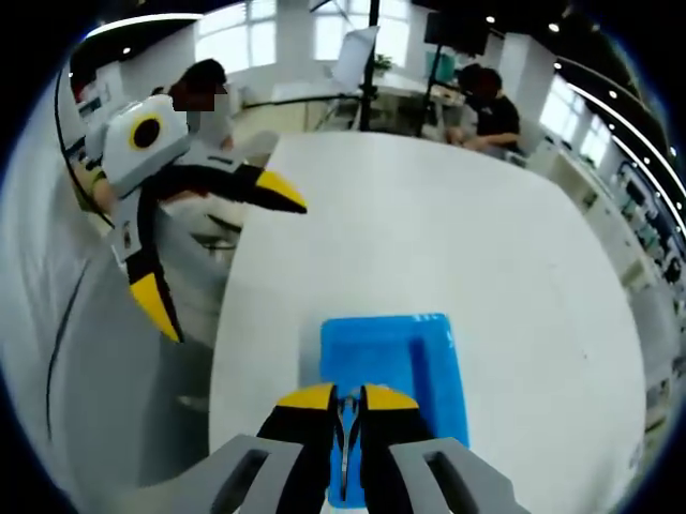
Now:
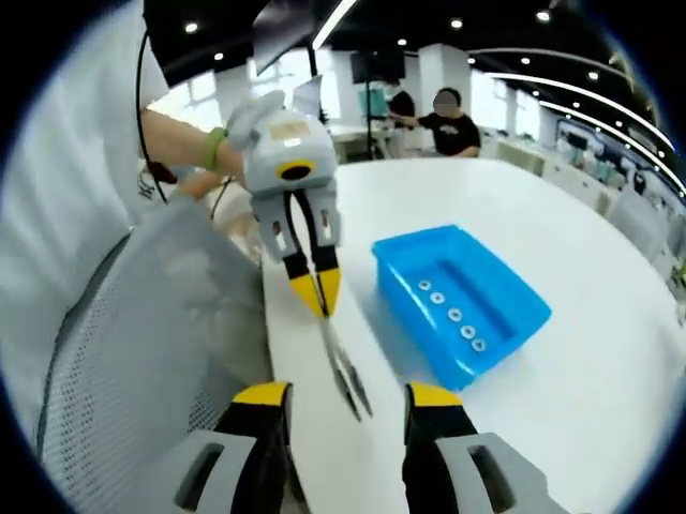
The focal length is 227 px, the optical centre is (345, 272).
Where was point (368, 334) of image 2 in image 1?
hidden
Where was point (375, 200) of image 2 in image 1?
[385, 205]
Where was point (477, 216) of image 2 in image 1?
[494, 271]
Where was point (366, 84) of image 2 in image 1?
[437, 46]
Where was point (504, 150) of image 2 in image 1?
[560, 164]
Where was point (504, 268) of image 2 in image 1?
[455, 407]
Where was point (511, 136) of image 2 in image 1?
[574, 152]
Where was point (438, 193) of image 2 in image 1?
[466, 215]
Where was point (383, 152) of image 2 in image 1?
[437, 117]
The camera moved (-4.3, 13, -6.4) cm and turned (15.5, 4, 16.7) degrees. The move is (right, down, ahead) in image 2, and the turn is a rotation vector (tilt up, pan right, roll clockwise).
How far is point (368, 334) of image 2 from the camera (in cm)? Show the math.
In image 1: hidden, so can't triangulate
Estimated depth ~ 21.8 cm
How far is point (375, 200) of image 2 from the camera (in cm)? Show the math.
In image 1: (385, 205)
Lens distortion: small
With the camera's turn undone = (385, 205) rotated by (-15.5, -4, -16.7) degrees = (356, 262)
Parallax in y = 262 - 200 = 62 px
Pixels from centre = 262 - 272 = -10 px
Depth = (focal length * move down - pixels from centre * move ahead) / parallax = (227 * 13 - (-10) * (-6.4)) / 62 = (2951 - 64) / 62 = 2887 / 62 = 46.6 cm
